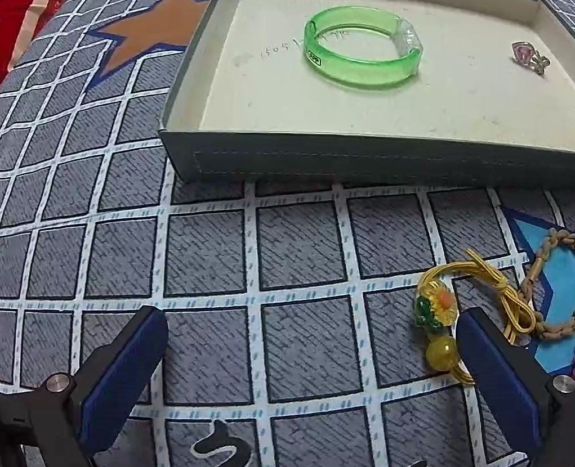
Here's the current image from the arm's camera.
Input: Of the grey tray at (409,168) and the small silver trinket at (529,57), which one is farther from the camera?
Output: the small silver trinket
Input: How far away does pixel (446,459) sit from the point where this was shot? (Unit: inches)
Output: 4 in
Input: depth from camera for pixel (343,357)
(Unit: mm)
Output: 120 mm
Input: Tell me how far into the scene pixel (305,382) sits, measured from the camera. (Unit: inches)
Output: 5 in
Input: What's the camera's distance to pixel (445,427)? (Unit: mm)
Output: 105 mm
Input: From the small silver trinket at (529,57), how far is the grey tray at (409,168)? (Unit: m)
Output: 0.17 m
